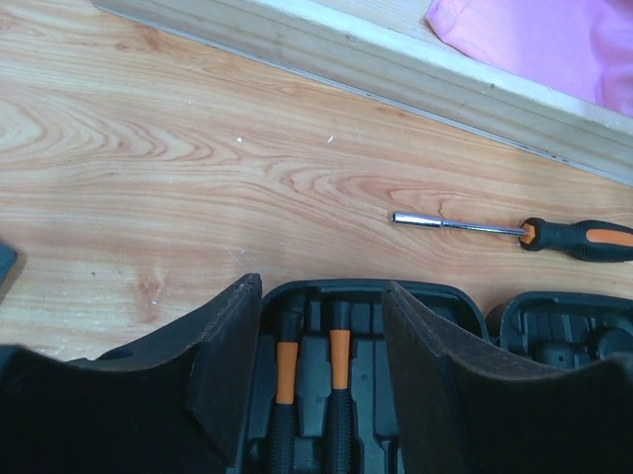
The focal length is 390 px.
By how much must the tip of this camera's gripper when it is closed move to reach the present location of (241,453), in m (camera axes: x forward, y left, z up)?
(0.040, 0.039, -0.087)

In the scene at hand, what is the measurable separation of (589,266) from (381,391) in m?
0.205

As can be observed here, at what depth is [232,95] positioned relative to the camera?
0.270 metres

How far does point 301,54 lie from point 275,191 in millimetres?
98

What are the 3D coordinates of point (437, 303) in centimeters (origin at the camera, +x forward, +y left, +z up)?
(24.2, -7.2, -4.0)

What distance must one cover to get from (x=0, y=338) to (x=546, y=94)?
0.367 m

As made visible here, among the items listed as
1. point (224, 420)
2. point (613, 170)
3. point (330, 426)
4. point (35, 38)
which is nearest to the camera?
point (224, 420)

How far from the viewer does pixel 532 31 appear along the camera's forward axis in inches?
13.57

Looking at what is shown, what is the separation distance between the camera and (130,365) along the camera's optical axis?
63mm

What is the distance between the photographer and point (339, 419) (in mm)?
204

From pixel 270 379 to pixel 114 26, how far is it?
0.258m

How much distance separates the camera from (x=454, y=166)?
297 millimetres

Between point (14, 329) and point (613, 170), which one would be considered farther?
point (613, 170)

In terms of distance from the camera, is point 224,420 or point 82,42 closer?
point 224,420

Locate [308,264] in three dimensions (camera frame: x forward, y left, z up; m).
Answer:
(0.250, 0.009, -0.015)

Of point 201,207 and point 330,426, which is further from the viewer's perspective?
point 201,207

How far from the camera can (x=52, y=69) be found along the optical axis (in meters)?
0.246

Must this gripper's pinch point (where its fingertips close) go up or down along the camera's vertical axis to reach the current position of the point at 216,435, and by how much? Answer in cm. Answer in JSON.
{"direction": "down", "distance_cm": 2.7}

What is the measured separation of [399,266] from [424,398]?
7.22 inches

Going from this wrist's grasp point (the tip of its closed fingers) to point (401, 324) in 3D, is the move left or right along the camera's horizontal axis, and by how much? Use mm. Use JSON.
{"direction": "right", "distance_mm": 23}

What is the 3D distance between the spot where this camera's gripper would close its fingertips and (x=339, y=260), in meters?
0.107

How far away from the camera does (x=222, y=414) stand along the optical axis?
0.311 feet

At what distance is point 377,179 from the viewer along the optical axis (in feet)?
0.913

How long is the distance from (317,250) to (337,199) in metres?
0.039

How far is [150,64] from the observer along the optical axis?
262mm

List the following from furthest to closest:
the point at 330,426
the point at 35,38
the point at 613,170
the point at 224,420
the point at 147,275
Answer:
1. the point at 613,170
2. the point at 35,38
3. the point at 147,275
4. the point at 330,426
5. the point at 224,420

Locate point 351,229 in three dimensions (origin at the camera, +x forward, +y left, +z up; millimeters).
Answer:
(264, -20, 7)
